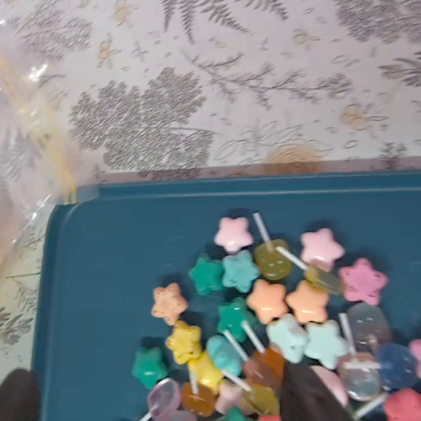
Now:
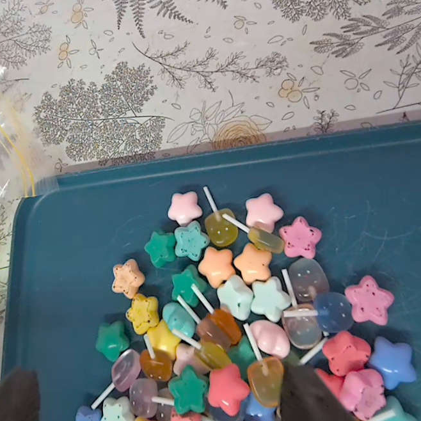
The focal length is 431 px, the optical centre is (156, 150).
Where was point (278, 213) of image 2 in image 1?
[339, 251]
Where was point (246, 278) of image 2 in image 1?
[299, 318]
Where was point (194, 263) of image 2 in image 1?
[242, 295]
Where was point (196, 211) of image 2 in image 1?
[246, 239]
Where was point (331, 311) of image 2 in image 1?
[395, 366]
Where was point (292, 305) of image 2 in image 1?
[350, 353]
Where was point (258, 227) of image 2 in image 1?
[316, 265]
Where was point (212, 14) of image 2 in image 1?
[270, 25]
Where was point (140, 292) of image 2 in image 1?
[182, 319]
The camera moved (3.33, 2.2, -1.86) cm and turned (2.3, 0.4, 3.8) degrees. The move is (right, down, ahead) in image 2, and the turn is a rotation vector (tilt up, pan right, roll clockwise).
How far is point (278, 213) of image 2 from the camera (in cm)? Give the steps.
Match in image 1: (339, 251)
Lens distortion: small, but non-square pixels can throw off triangulation
Depth ≈ 27.4 cm
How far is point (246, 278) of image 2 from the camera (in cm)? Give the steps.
Match in image 1: (299, 318)
Lens distortion: small, but non-square pixels can throw off triangulation
Depth ≈ 27.0 cm
